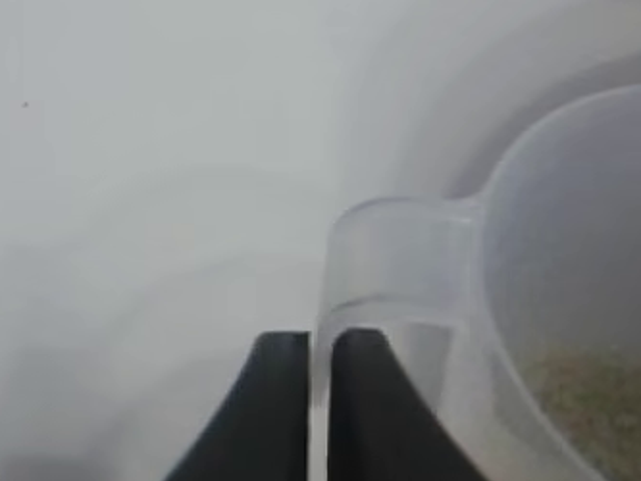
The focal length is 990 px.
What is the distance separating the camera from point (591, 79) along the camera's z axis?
26.5 centimetres

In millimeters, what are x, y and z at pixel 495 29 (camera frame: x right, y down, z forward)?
(49, -59, 276)

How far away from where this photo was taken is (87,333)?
0.672 feet

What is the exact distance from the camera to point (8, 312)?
8.18 inches

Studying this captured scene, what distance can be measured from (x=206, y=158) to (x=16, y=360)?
0.216 ft

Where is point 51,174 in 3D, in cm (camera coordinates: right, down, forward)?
(-6.3, -1.6, 23.2)

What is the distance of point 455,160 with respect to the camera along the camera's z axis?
242 millimetres

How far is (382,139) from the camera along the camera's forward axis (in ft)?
0.804

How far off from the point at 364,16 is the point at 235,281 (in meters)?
0.100

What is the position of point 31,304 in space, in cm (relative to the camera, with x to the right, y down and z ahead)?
(-6.0, 1.3, 20.9)

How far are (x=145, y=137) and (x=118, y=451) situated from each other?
0.083 meters

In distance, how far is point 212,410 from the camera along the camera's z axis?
0.195 m

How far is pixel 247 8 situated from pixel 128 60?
0.127ft

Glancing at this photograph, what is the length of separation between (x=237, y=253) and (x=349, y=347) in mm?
109

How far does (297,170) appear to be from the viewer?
0.237 meters

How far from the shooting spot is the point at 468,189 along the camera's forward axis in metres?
0.236

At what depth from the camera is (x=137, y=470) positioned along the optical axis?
0.612ft

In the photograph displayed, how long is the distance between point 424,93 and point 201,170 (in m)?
0.064
